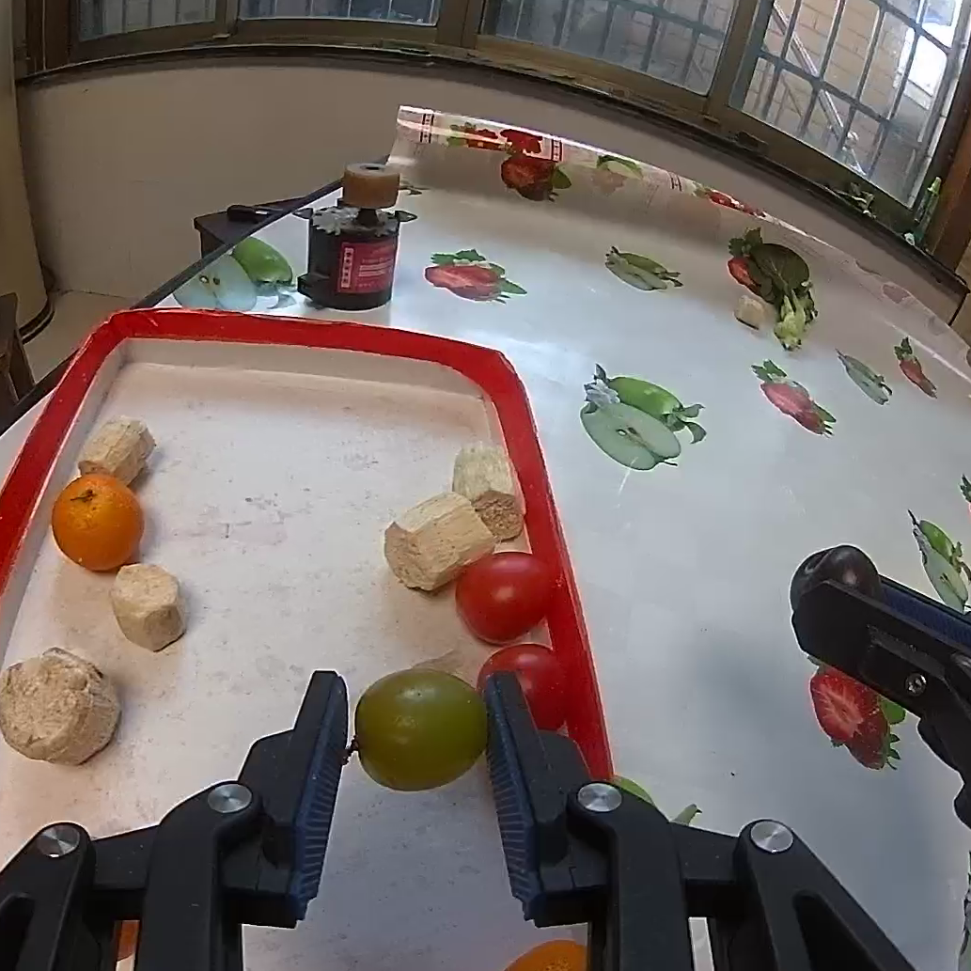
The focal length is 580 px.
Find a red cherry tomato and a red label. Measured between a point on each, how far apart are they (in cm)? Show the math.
Red cherry tomato: at (506, 589), depth ≈ 19.3 cm
Red label: at (365, 263), depth ≈ 32.5 cm
Offset across the image ≈ 19.4 cm
Depth offset = 32.5 - 19.3 = 13.2 cm
Distance = √(offset across the image² + depth offset²) = √(19.4² + 13.2²) = 23.5 cm
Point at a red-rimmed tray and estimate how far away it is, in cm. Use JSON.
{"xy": [234, 356], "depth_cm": 27.2}
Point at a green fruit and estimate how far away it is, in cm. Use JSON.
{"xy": [422, 726], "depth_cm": 10.7}
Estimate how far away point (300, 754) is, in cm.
9.2
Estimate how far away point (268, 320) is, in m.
0.259
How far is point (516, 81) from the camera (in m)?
0.980
